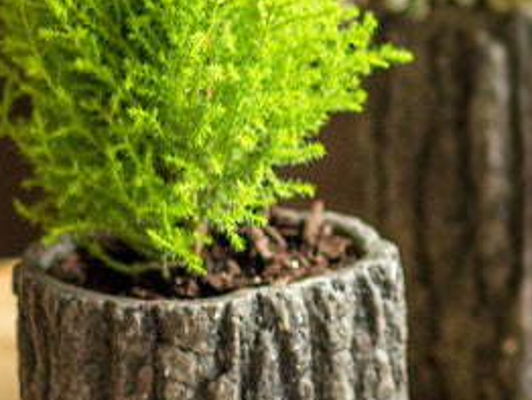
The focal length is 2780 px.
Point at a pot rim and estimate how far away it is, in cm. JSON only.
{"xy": [340, 222], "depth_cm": 97.0}
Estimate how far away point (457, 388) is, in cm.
110.7
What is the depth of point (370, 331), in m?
0.92
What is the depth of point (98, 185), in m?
0.91
